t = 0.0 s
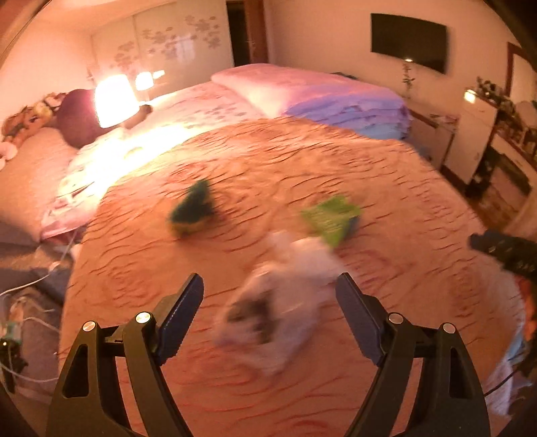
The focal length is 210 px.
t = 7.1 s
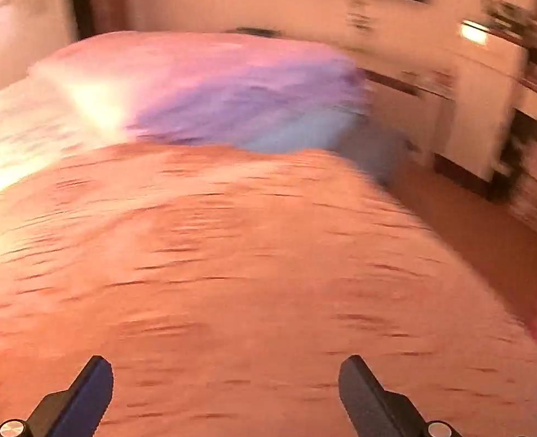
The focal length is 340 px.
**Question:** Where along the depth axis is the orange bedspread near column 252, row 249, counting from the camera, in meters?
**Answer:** 0.257 m

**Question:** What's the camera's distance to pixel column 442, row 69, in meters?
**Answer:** 1.397 m

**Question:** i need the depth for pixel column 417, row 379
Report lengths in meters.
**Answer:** 0.178 m

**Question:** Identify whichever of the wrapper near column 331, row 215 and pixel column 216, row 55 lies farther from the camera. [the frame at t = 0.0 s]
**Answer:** Pixel column 216, row 55

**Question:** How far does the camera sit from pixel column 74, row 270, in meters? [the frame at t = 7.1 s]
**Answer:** 0.231 m

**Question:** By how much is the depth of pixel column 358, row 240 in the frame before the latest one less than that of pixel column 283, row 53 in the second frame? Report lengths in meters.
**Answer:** 0.715 m

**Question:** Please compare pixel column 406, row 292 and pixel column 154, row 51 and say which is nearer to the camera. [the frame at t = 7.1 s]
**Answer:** Pixel column 406, row 292

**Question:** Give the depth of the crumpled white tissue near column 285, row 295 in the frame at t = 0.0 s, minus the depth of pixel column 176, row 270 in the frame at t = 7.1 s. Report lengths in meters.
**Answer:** -0.100 m

